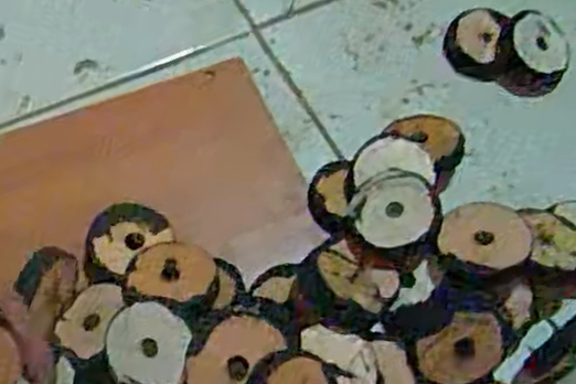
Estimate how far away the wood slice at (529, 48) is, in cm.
54.4
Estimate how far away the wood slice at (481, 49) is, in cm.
55.8
